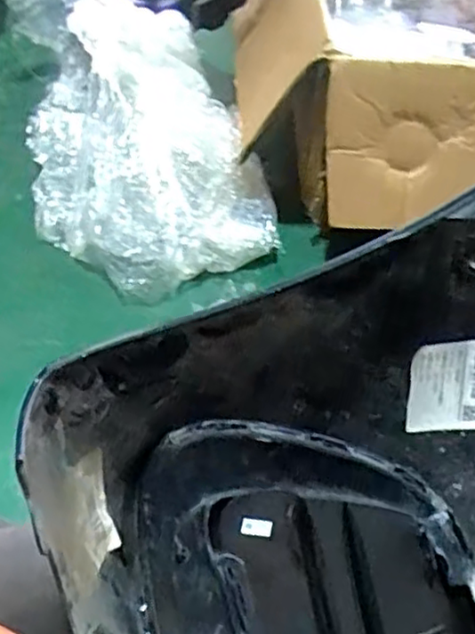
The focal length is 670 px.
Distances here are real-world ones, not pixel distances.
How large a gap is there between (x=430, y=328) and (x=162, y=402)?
20.6cm

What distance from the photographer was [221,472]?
19.53 inches

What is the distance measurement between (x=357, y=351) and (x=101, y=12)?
86.6 centimetres

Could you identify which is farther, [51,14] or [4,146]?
[51,14]

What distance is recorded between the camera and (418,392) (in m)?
0.525

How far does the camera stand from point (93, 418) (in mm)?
435

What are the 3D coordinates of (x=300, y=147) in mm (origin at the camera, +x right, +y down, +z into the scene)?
(98, -265, 1053)

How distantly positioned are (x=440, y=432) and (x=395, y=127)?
1.718ft

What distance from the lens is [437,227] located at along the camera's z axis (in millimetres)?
440

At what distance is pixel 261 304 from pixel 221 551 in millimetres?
177

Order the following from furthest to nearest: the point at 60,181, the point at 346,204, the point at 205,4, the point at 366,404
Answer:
the point at 205,4
the point at 60,181
the point at 346,204
the point at 366,404

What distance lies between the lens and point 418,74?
0.861m

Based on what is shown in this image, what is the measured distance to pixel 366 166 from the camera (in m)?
0.938

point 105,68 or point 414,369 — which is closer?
point 414,369

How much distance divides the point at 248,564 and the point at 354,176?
63.8cm

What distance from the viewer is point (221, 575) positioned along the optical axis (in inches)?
18.20

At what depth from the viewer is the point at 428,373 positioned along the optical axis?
0.515 m

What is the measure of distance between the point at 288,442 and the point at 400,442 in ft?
0.347

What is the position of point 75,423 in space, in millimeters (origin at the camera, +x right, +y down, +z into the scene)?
(-102, 67, 426)

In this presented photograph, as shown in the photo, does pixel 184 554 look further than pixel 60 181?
No

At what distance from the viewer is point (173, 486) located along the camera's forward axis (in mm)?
490

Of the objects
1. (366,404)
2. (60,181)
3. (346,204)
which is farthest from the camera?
(60,181)

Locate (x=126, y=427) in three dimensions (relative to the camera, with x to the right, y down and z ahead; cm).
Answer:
(-7.5, 7.6, 45.9)
